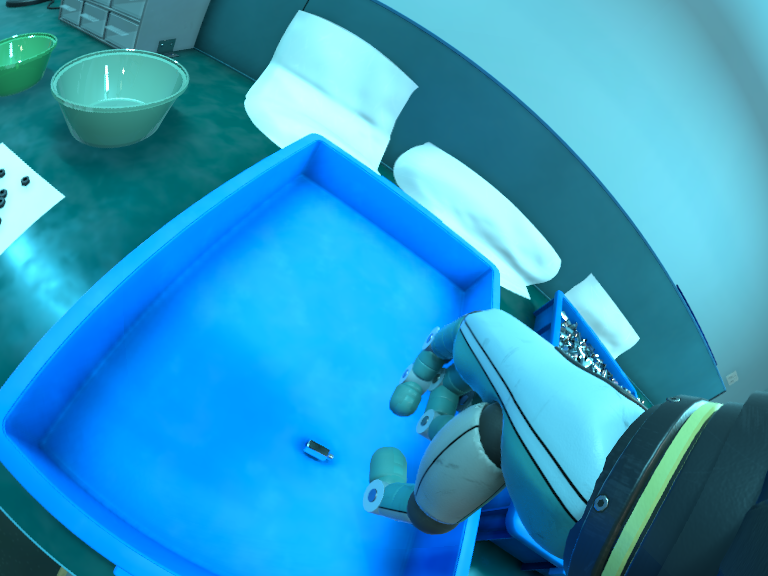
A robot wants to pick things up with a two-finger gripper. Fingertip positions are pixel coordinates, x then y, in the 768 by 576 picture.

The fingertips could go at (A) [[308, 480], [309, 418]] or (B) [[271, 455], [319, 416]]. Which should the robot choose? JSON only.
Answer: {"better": "A", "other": "slips"}

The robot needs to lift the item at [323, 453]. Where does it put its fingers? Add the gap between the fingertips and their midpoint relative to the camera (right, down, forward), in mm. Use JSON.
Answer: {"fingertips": [[305, 471], [327, 435]], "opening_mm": 34, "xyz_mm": [-48, 118, 214]}

